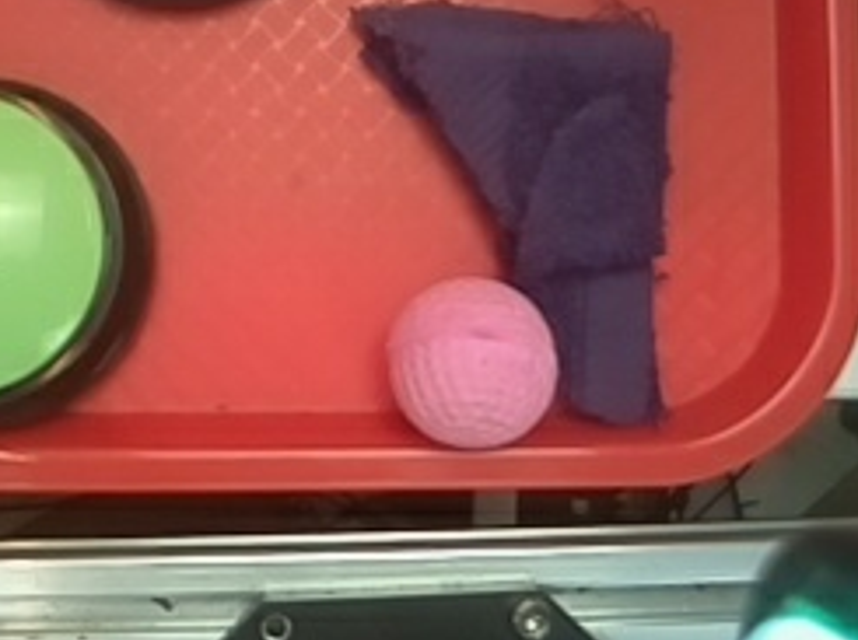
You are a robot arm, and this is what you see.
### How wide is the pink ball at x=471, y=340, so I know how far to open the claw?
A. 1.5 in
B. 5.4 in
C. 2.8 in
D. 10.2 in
A.

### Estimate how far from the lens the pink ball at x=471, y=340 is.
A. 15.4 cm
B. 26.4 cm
B.

